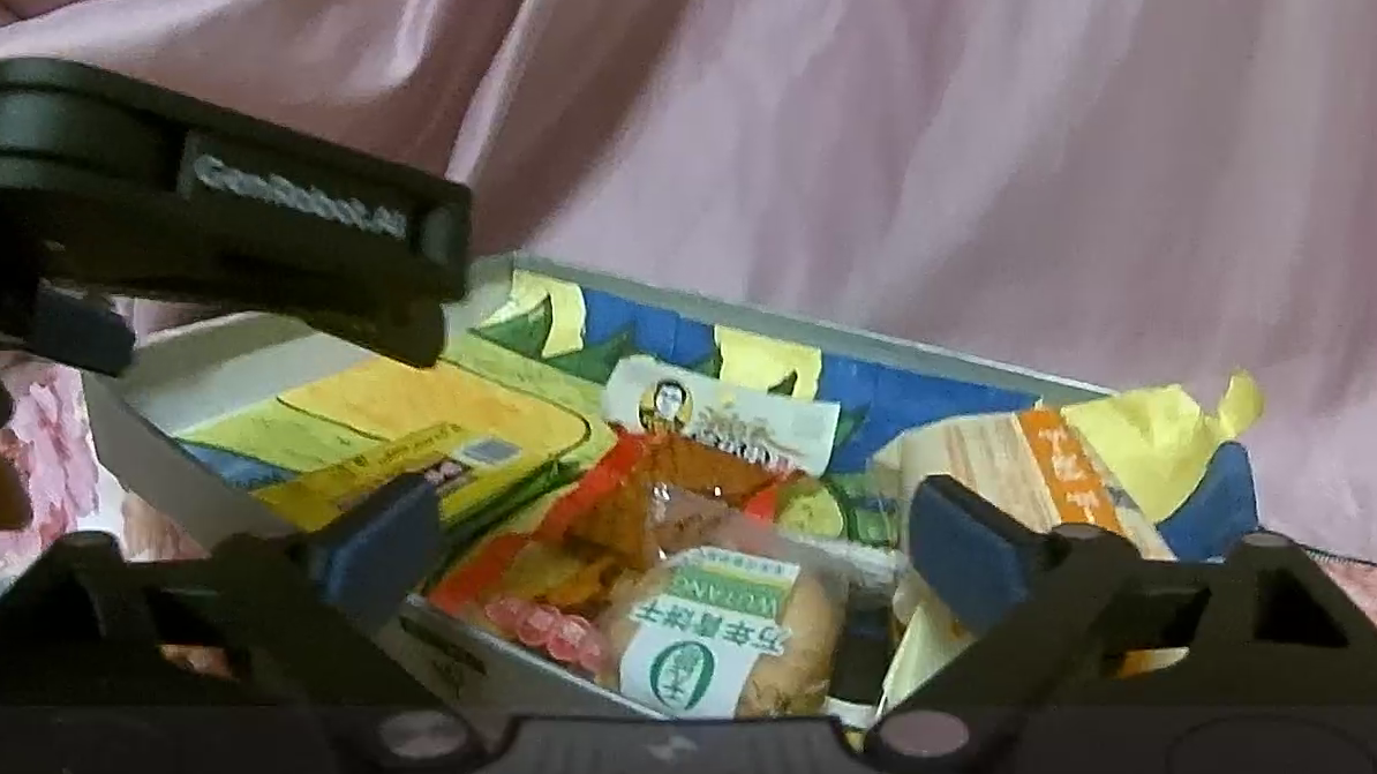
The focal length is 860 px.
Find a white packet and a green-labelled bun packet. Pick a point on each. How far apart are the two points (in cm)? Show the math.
White packet: at (722, 413), depth ≈ 28.9 cm
Green-labelled bun packet: at (722, 632), depth ≈ 15.7 cm
Offset in the image plane ≈ 2.4 cm
Depth offset = 28.9 - 15.7 = 13.2 cm
Total distance = √(offset in the image plane² + depth offset²) = √(2.4² + 13.2²) = 13.4 cm
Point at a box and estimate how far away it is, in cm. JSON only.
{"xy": [226, 390], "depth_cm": 28.8}
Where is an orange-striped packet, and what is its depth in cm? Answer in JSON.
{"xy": [1045, 471], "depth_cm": 18.0}
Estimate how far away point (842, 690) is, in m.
0.147
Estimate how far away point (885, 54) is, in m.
0.432
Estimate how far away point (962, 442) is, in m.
0.206
